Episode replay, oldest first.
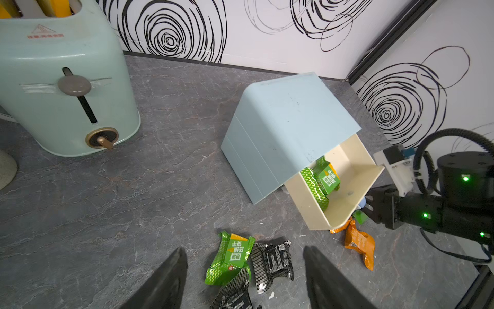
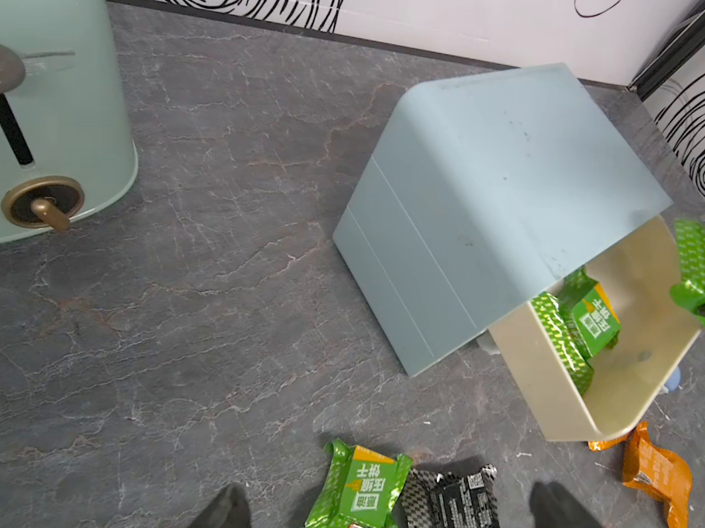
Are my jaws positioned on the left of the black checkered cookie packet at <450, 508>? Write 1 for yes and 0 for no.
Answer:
1
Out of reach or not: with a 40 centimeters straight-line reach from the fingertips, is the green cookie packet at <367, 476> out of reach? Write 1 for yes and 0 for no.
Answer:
0
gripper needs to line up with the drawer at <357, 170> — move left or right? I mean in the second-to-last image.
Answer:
Right
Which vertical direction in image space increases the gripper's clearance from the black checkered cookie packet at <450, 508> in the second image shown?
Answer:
Up
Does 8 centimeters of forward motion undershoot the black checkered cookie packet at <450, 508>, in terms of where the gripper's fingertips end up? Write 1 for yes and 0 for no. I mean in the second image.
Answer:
1
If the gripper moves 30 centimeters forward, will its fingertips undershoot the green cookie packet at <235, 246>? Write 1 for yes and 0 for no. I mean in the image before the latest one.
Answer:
0
